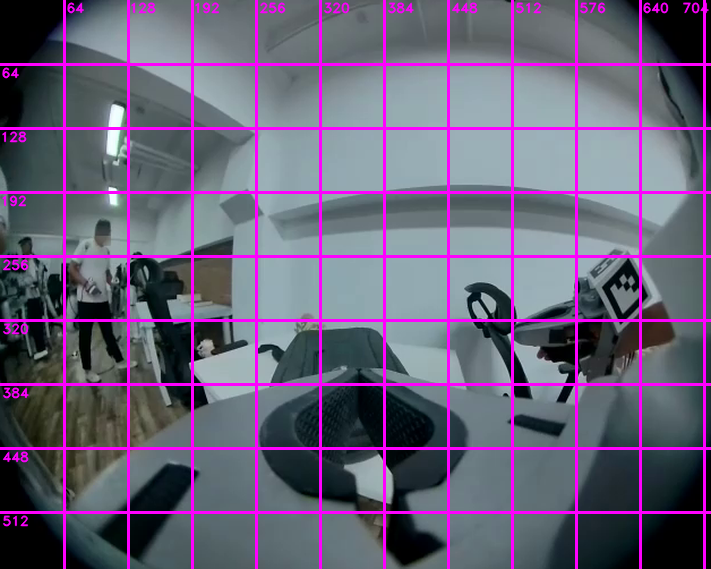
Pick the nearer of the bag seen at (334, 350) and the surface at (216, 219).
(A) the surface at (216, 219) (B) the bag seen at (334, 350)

(B)

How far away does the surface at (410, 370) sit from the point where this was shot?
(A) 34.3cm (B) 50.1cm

(B)

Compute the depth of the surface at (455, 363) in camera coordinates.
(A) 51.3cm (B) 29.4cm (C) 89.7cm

(A)

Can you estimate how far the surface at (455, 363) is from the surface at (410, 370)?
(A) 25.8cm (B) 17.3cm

(B)

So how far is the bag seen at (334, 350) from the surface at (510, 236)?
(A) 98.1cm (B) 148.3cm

(A)

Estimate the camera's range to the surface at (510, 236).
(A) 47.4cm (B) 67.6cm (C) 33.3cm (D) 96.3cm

(B)

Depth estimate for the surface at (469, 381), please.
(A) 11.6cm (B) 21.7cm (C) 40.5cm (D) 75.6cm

(D)

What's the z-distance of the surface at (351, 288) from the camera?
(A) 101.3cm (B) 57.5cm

(A)

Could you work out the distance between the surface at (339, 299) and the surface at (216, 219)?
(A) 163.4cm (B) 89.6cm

(A)

